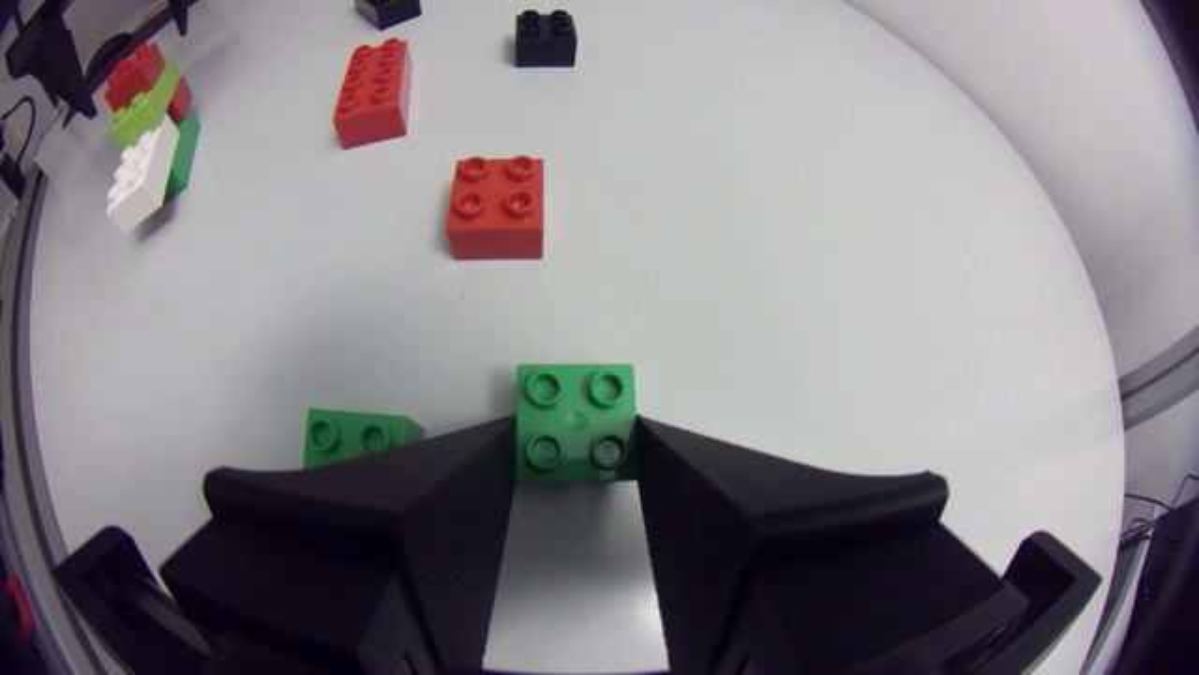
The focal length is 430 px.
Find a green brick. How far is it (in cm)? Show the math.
Location: (576, 402)
Endpoints: (576, 364), (576, 480)
Size in pixels = 480 - 364 = 116 px
Physical size ≈ 3.0 cm
Depth = focal length · physical size / size in pixels = 430 · 3.0 / 116 = 11.1 cm
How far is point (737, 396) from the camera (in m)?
0.134
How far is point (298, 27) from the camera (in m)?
0.214
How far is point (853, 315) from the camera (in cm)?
15.2
